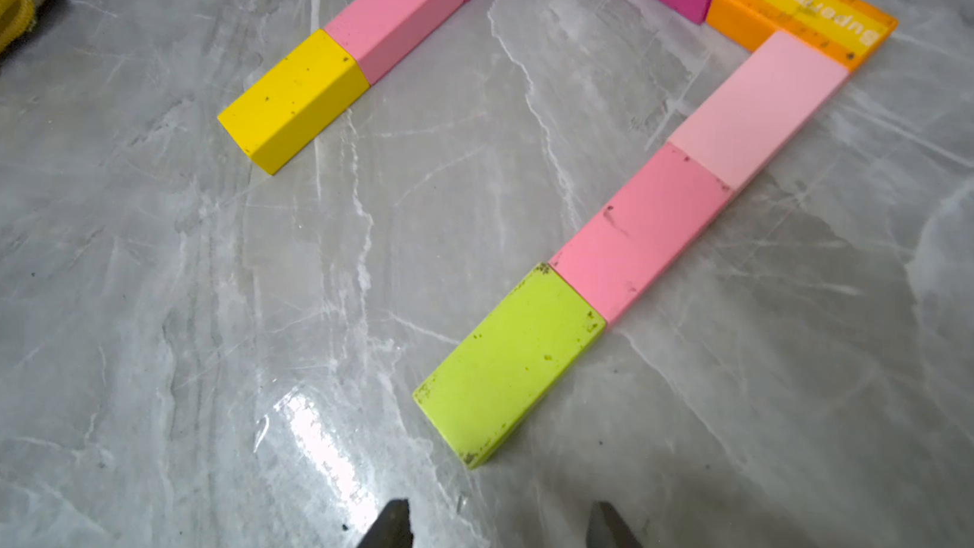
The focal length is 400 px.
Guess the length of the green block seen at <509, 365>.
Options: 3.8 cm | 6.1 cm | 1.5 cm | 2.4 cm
6.1 cm
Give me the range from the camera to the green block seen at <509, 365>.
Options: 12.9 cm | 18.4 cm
12.9 cm
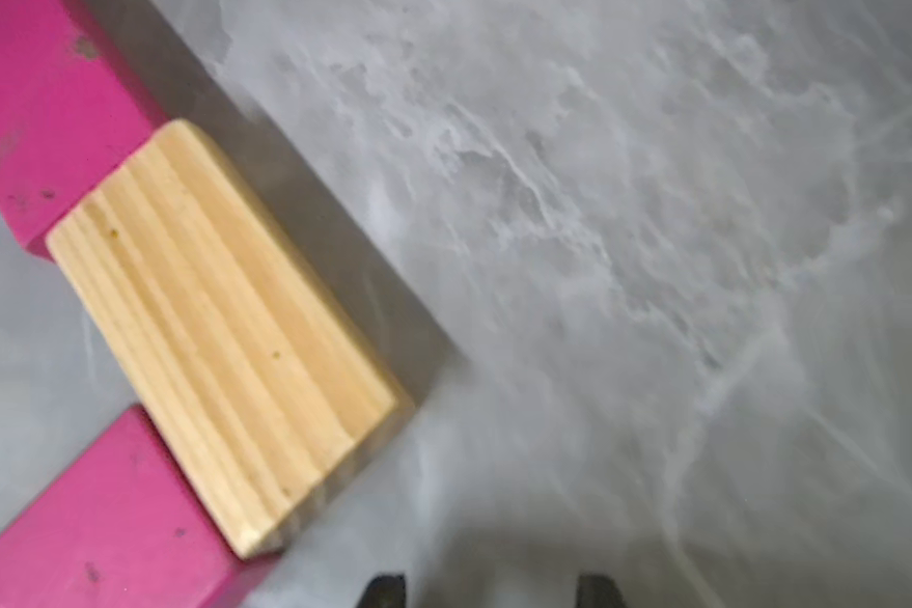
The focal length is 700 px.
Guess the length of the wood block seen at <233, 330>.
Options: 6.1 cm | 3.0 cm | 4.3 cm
6.1 cm
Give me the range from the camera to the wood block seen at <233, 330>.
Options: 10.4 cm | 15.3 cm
10.4 cm
